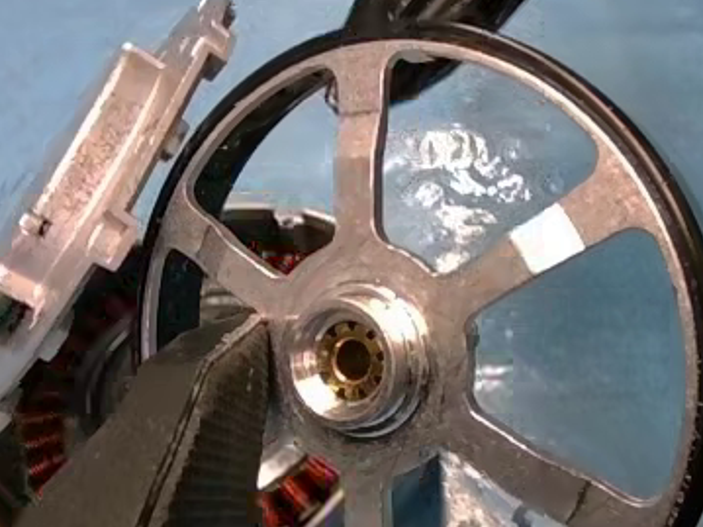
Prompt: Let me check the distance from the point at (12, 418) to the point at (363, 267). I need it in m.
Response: 0.079

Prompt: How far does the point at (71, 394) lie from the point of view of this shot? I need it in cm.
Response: 15.4

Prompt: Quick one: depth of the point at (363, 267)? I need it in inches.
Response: 3.9

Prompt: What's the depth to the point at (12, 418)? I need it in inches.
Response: 5.6

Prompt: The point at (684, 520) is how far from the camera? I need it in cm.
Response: 8.4

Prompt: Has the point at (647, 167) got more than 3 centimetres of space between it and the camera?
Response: Yes

